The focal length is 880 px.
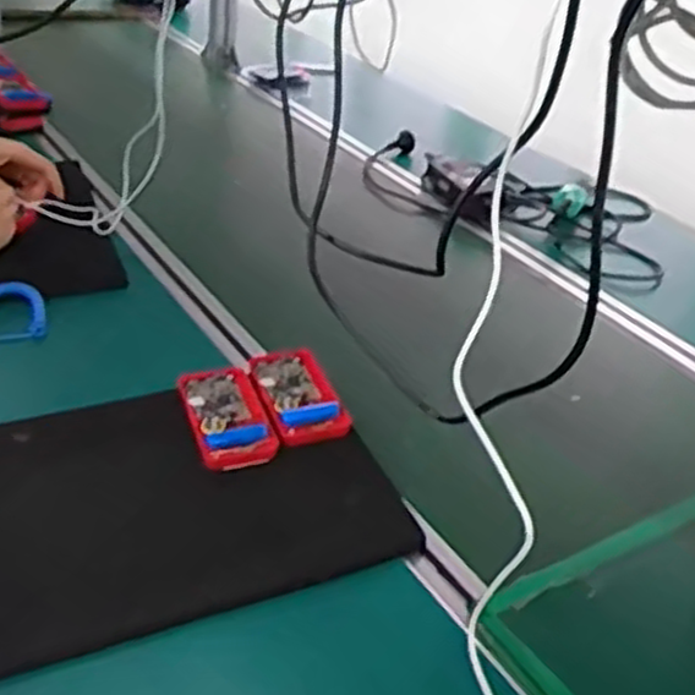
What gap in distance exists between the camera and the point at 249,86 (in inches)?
68.11

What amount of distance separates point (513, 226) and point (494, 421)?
316 millimetres

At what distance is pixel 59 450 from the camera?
0.748 metres

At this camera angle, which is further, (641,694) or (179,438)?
(179,438)

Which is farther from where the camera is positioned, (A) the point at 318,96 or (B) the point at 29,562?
(A) the point at 318,96

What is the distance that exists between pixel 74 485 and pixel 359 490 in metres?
0.259

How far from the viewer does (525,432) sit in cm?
102.3

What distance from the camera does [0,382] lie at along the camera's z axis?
847 mm

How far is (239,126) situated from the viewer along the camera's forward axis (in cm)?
178.0

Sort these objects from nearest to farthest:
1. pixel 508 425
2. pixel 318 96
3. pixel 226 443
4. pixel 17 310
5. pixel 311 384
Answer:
pixel 226 443
pixel 311 384
pixel 17 310
pixel 508 425
pixel 318 96

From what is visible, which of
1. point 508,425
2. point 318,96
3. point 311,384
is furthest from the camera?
point 318,96

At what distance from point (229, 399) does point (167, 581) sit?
0.188 meters

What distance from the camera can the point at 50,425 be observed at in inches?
29.01

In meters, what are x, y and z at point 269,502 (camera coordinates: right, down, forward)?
(-0.062, 0.124, 0.701)

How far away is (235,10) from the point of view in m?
1.628

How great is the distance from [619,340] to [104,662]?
68.8 centimetres

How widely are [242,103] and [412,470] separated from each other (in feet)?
2.757

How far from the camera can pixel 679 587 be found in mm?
677

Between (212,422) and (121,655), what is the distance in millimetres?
218

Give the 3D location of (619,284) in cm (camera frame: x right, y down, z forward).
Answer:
(35.5, -8.2, 114.4)

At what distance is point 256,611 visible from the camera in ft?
2.035

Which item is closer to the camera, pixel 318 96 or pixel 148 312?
pixel 148 312

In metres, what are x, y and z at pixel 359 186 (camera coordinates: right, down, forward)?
(0.019, -0.264, 1.431)
